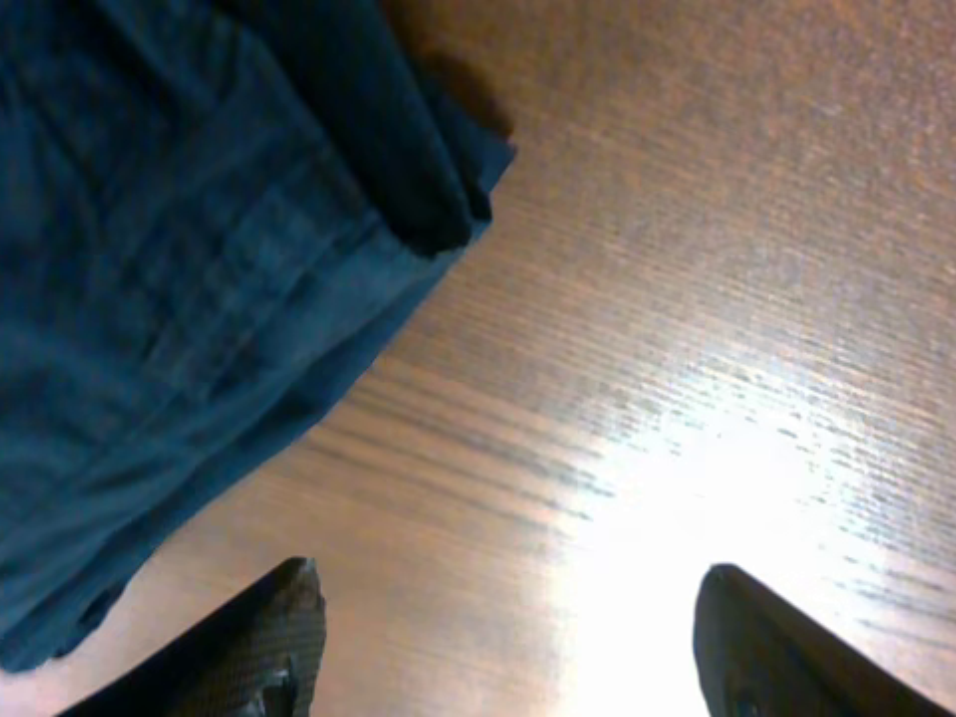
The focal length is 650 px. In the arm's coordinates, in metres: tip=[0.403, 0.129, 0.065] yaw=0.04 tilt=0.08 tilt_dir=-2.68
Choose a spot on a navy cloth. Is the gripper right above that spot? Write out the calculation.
Navy cloth: pixel (184, 176)
Where the gripper would land: (532, 360)
Error right in the picture: about -0.081 m
Error up in the picture: about 0.044 m
Picture right, in the arm's axes = (cos(yaw), sin(yaw)) = (cos(0.04), sin(0.04)) = (0.999, 0.040)
Picture up, in the arm's axes = (-sin(yaw), cos(yaw)) = (-0.040, 0.999)
Move = error right * picture right + error up * picture up = -0.081 * (0.999, 0.040) + 0.044 * (-0.040, 0.999) = (-0.083, 0.041) m
New position = tip + move = (0.403, 0.129) + (-0.083, 0.041) = (0.320, 0.170) m
Length of the move = sqrt((-0.083)^2 + 0.041^2) = 0.093 m
Lined up (within 0.02 m)? 0.093 >= 0.02, so no
